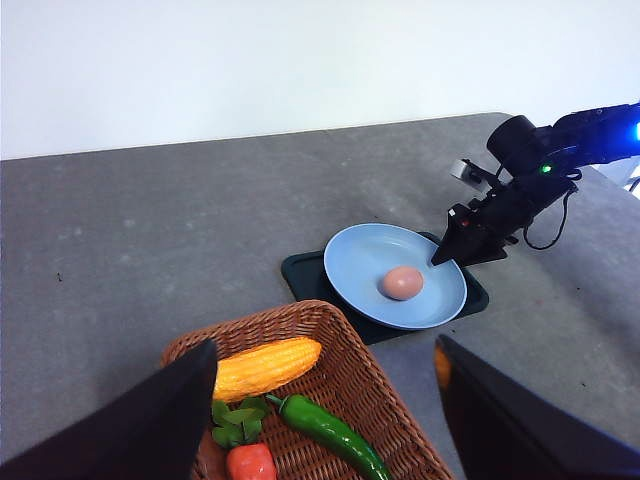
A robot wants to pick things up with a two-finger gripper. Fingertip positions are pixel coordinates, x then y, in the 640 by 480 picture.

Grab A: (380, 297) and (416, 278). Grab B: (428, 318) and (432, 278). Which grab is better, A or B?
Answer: A

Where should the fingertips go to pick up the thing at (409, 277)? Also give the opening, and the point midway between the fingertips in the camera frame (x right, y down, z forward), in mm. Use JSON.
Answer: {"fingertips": [[375, 279], [425, 299]], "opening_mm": 74, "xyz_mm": [94, 70, 633]}

